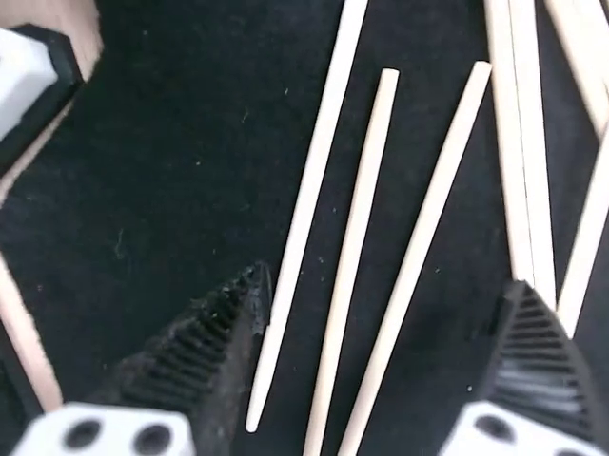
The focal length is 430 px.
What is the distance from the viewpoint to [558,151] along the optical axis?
126 millimetres

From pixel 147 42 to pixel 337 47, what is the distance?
0.050 meters

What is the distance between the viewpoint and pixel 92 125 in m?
0.118

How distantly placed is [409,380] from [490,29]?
0.108m

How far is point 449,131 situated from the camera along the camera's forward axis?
12.3cm

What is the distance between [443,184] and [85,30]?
106 millimetres

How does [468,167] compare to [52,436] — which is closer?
[52,436]

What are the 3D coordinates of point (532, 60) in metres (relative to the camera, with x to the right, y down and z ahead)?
(0.063, -0.044, 0.117)

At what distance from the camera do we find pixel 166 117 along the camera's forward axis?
0.390 feet

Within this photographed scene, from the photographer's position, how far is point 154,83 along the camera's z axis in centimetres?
11.7

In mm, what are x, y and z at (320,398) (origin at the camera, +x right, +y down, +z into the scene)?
(7, 58, 141)

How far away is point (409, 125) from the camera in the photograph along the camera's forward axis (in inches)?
4.81

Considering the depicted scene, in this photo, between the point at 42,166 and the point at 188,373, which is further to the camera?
the point at 42,166

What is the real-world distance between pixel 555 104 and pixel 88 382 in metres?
0.162

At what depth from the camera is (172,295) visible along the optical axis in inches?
5.16

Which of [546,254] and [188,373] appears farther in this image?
[546,254]

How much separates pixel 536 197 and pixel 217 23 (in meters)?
0.103

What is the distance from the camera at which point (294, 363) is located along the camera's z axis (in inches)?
5.46

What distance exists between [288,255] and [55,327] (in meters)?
0.074

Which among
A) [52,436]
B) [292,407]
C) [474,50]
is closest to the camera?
[52,436]

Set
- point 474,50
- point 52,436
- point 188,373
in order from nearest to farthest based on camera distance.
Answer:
point 52,436 < point 188,373 < point 474,50

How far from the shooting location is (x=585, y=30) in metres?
0.116

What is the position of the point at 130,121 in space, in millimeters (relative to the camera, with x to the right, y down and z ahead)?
(-46, -28, 119)
